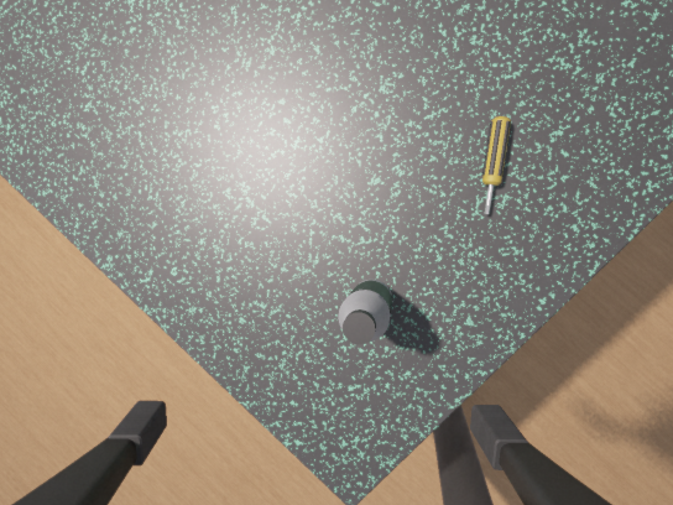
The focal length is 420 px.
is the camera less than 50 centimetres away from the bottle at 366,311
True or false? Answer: true
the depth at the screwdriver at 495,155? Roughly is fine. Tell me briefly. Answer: Seen from the camera, the screwdriver at 495,155 lies at a depth of 49 centimetres.
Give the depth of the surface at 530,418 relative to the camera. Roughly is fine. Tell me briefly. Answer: In this image, the depth of the surface at 530,418 is roughly 121 centimetres.
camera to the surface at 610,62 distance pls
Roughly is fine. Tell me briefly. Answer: In camera coordinates, the surface at 610,62 has a depth of 48 centimetres.
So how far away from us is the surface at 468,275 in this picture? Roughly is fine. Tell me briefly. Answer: From where the picture was taken, the surface at 468,275 is about 52 centimetres away.
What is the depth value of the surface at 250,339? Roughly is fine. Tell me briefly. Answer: In this image, the depth of the surface at 250,339 is roughly 57 centimetres.
